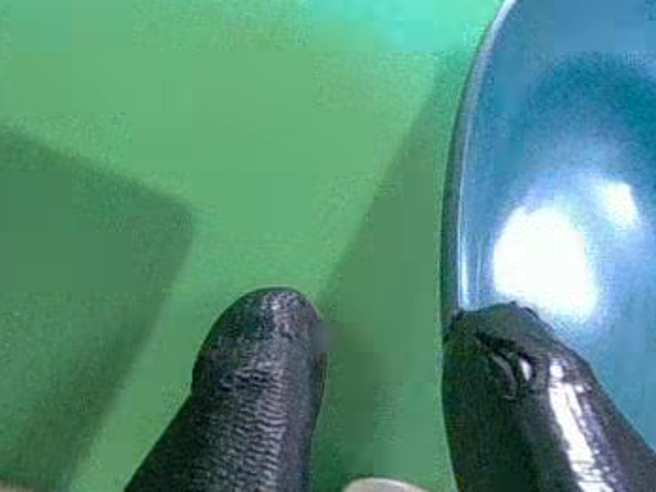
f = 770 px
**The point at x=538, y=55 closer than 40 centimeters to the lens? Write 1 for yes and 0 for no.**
1

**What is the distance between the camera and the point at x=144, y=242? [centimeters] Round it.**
About 41 centimeters.

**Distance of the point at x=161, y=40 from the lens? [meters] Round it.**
About 0.37 meters.

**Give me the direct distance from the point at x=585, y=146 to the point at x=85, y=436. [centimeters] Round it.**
About 33 centimeters.

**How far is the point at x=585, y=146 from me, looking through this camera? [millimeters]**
About 212 millimeters.

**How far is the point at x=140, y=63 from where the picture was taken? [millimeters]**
About 372 millimeters.

